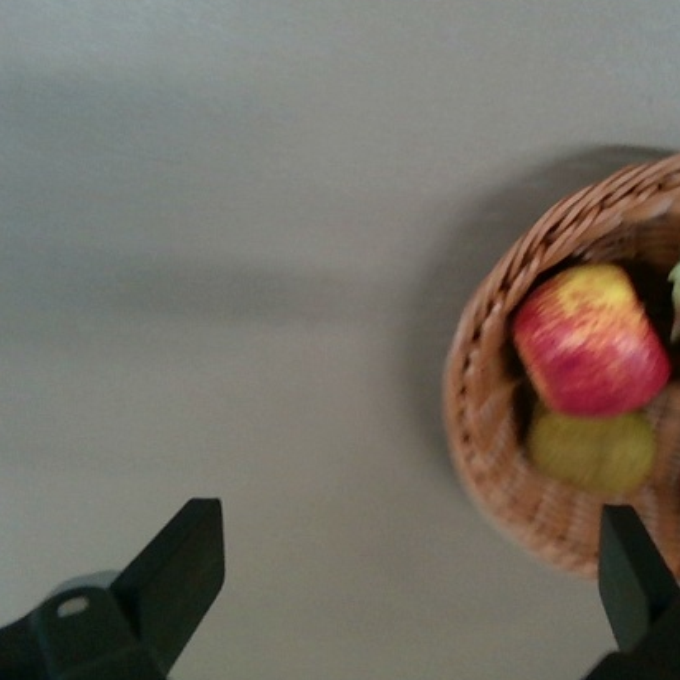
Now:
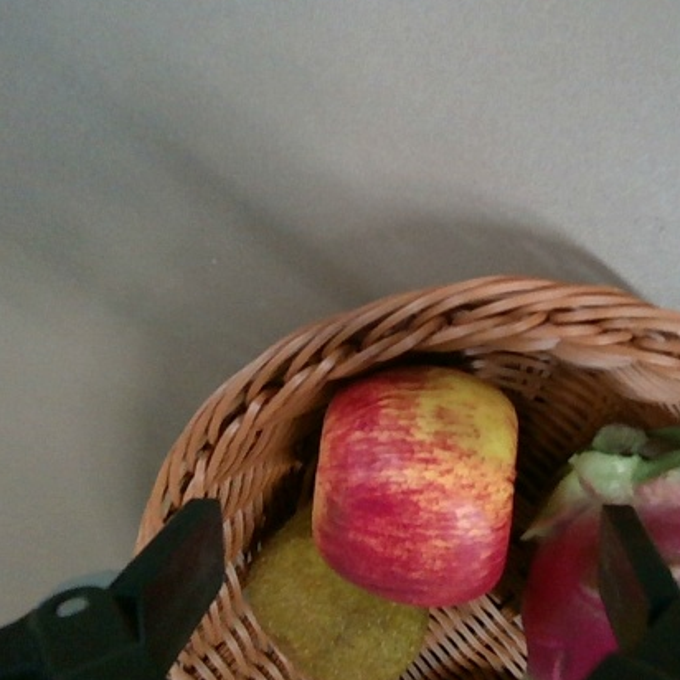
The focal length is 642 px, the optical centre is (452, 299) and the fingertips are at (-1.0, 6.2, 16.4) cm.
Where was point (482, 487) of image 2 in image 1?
[621, 320]
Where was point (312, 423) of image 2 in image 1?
[511, 347]
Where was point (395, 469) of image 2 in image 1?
[566, 339]
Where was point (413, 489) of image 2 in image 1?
[583, 343]
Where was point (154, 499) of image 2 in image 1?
[453, 436]
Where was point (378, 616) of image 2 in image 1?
[616, 433]
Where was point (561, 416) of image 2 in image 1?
[660, 256]
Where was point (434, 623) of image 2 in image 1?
[663, 433]
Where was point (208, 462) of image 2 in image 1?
[468, 398]
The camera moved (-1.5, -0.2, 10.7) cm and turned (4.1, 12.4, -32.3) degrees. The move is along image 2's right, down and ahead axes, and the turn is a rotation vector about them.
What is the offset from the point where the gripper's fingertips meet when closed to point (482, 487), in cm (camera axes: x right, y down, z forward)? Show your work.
Same point in image 1: (621, 320)
Lens distortion: small
Corrected for the turn = (621, 320) rotated by (-4.1, -12.4, 32.3) degrees = (437, 411)
Disparity in y = 411 - 487 = -76 px
Pixels from centre = 411 - 299 = 112 px
Depth = (focal length · move down - pixels from centre · move ahead) / disparity = (642 · (-0.2) - 112 · 10.7) / (-76) = (-128.4 - 1198.4) / (-76) = -1326.8 / (-76) = 17.5 cm
Right of the camera = (x - centre x) · depth / focal length = (482 - 452) · 17.5 / 642 = 0.8 cm
Down from the camera = (y - centre y) · depth / focal length = (487 - 299) · 17.5 / 642 = 5.1 cm
Offset = (right, down, depth) - fingertips = (0.8, 5.1, 17.5) - (-1.0, 6.2, 16.4) = (1.8, -1.1, 1.1) cm
Would closing now pinch that exact spot? maybe
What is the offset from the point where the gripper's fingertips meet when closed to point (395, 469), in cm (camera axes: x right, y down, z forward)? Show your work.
Same point in image 1: (566, 339)
Lens distortion: small
Corrected for the turn = (566, 339) rotated by (-4.1, -12.4, 32.3) degrees = (382, 399)
Disparity in y = 399 - 469 = -70 px
Pixels from centre = 399 - 299 = 100 px
Depth = (focal length · move down - pixels from centre · move ahead) / disparity = (642 · (-0.2) - 100 · 10.7) / (-70) = (-128.4 - 1070) / (-70) = -1198.4 / (-70) = 17.1 cm
Right of the camera = (x - centre x) · depth / focal length = (395 - 452) · 17.1 / 642 = -1.5 cm
Down from the camera = (y - centre y) · depth / focal length = (469 - 299) · 17.1 / 642 = 4.5 cm
Offset = (right, down, depth) - fingertips = (-1.5, 4.5, 17.1) - (-1.0, 6.2, 16.4) = (-0.5, -1.7, 0.7) cm
Would closing now pinch that exact spot? maybe
